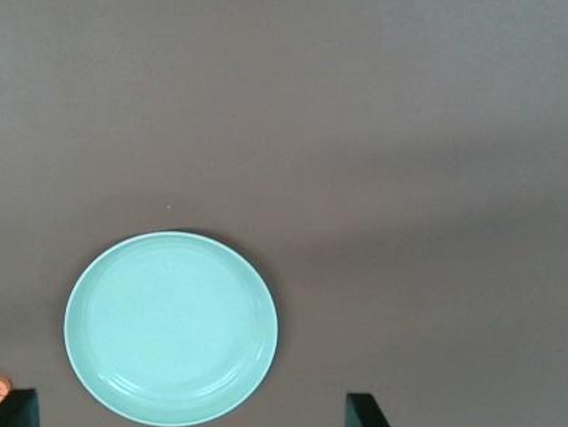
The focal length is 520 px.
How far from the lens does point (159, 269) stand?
1.591ft

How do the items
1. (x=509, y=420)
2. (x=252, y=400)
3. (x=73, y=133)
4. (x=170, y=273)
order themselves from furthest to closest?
(x=509, y=420), (x=252, y=400), (x=170, y=273), (x=73, y=133)

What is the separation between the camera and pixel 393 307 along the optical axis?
0.526 metres

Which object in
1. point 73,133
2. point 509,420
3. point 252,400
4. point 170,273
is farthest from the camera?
point 509,420

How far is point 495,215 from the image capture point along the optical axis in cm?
51.8

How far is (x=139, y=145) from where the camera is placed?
1.504 ft

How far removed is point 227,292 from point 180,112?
6.87 inches

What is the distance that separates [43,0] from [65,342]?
0.315 meters

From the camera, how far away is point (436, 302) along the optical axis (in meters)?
0.531

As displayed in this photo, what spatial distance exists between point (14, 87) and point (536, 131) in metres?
0.473

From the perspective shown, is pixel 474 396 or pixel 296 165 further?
pixel 474 396

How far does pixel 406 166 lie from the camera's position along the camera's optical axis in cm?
49.5

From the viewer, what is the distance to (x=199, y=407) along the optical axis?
510 millimetres

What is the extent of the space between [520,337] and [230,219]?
0.320 m

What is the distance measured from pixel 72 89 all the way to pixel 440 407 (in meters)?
0.480

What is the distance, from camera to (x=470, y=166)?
503mm

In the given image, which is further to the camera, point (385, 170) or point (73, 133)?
point (385, 170)

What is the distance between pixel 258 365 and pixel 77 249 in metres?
0.205

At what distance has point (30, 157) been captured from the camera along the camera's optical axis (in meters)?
0.447

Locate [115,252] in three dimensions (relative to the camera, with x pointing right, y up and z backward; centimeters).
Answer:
(-15.4, -3.5, -46.3)

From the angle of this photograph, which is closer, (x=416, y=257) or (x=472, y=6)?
(x=472, y=6)

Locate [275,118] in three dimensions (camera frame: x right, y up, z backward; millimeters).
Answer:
(-8, 85, -469)

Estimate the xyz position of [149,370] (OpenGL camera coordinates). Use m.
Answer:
(-0.134, -0.157, -0.508)
